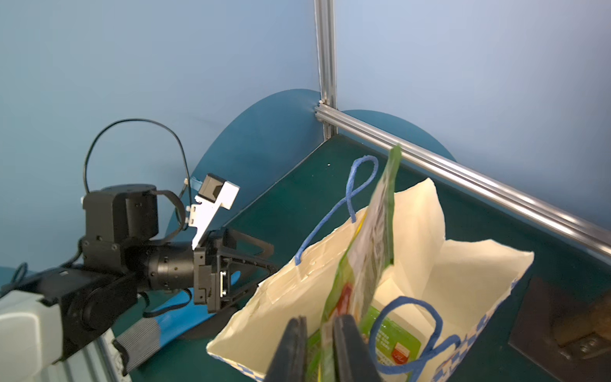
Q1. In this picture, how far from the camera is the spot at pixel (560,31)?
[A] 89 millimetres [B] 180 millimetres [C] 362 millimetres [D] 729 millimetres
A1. C

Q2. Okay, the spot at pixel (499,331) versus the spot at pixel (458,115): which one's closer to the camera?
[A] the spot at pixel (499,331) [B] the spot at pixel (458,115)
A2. A

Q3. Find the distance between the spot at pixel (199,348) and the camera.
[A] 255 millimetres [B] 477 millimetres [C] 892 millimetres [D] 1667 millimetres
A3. B

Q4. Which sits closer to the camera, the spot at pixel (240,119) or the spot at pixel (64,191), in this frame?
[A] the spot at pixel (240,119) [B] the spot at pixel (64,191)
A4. B

